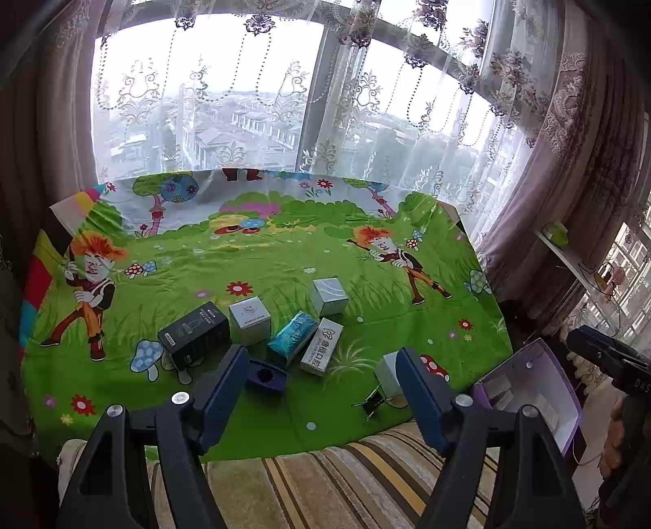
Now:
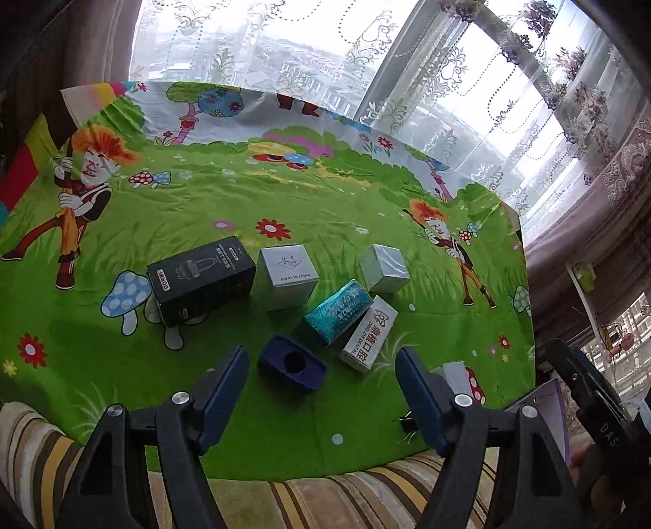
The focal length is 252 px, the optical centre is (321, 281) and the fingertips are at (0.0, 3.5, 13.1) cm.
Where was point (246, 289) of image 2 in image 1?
[226, 335]
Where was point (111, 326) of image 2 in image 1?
[140, 378]
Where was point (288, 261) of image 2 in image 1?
[248, 309]
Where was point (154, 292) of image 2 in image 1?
[165, 349]
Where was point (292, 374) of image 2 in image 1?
[265, 383]
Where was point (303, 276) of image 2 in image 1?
[259, 317]
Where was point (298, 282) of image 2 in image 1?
[257, 322]
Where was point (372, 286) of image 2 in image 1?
[320, 312]
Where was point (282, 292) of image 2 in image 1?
[248, 331]
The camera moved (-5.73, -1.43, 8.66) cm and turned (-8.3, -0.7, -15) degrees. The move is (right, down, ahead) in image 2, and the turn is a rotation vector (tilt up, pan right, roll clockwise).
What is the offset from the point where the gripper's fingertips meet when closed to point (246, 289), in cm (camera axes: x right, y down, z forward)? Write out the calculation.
Same point in image 1: (226, 335)
Lens distortion: too large to triangulate
Depth by eye ≈ 21.1 cm
Right of the camera ≈ -6.5 cm
Down from the camera ≈ 0.7 cm
From the fingertips = (right, down, depth) − fingertips = (-6.5, 0.7, 21.1) − (0.0, 3.5, 13.1) = (-6.5, -2.8, 8.0) cm
Is that point where the fingertips would close? no
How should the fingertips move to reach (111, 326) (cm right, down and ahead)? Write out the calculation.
Same point in image 1: (140, 378)
Lens distortion: too large to triangulate
Depth by eye ≈ 14.9 cm
Right of the camera ≈ -17.0 cm
Down from the camera ≈ 3.7 cm
From the fingertips = (right, down, depth) − fingertips = (-17.0, 3.7, 14.9) − (0.0, 3.5, 13.1) = (-17.0, 0.2, 1.8) cm
Is that point where the fingertips would close? no
